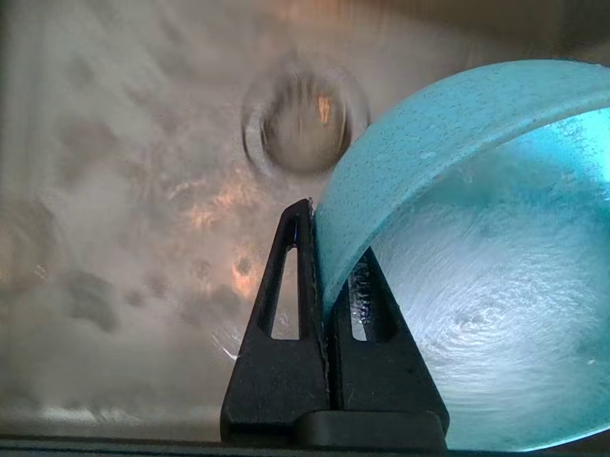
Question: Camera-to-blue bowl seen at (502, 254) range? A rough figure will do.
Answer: Depth: 0.18 m.

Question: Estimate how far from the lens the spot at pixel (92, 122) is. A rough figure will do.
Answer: About 0.29 m.

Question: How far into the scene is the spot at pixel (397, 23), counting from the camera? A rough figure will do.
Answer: Around 0.35 m.

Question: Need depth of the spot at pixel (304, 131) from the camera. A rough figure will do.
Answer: About 0.35 m from the camera.

